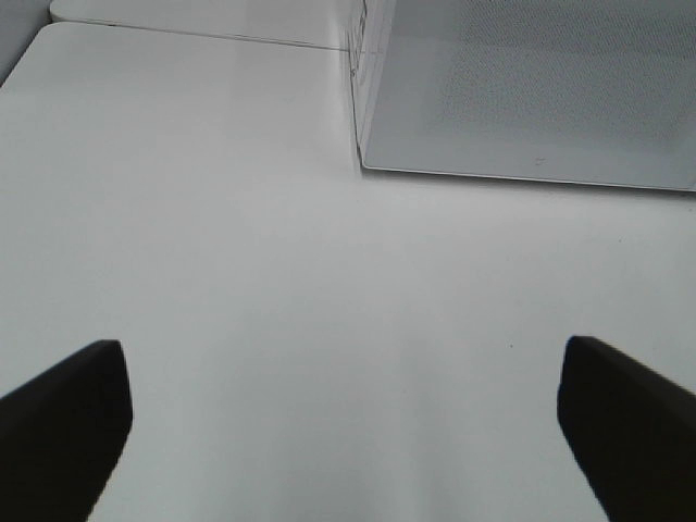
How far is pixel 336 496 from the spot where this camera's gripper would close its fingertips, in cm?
22.3

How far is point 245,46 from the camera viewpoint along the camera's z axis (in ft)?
2.10

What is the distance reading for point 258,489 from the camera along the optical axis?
30.9 cm

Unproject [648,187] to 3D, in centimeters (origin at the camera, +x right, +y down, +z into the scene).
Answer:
(29.0, -4.8, 51.9)

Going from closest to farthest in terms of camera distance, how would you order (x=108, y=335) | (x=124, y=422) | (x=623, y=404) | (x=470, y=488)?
(x=623, y=404)
(x=124, y=422)
(x=470, y=488)
(x=108, y=335)

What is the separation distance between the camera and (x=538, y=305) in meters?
0.42

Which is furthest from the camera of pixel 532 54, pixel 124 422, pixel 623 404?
pixel 532 54

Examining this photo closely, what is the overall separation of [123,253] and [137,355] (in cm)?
9.3

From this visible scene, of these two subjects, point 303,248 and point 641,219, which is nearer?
point 303,248

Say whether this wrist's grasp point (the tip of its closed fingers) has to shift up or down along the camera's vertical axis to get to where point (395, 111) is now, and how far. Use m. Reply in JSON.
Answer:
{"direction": "up", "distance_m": 0.136}

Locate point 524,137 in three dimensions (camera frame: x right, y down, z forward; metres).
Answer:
(0.156, -0.087, 0.471)

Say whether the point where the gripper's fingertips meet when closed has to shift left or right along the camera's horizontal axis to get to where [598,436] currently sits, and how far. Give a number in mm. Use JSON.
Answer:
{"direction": "right", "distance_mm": 50}

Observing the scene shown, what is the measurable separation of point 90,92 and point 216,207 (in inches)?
8.36

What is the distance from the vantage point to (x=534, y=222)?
485mm

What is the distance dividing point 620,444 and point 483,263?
1.140 ft

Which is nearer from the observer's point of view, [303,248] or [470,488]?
[470,488]

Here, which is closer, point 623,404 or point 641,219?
point 623,404

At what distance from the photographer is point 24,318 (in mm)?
369

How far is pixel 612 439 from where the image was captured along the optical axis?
10.2 cm

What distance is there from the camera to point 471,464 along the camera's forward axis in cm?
33.4

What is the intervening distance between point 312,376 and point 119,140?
0.991ft

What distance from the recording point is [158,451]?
318mm

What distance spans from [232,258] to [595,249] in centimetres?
31.1

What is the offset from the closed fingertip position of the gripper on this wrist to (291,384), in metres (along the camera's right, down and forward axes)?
(-0.036, 0.066, 0.235)

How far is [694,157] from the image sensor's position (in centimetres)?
48.7

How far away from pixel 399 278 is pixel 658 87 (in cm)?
25.7

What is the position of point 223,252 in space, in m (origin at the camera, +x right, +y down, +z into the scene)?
(-0.097, 0.012, 0.427)
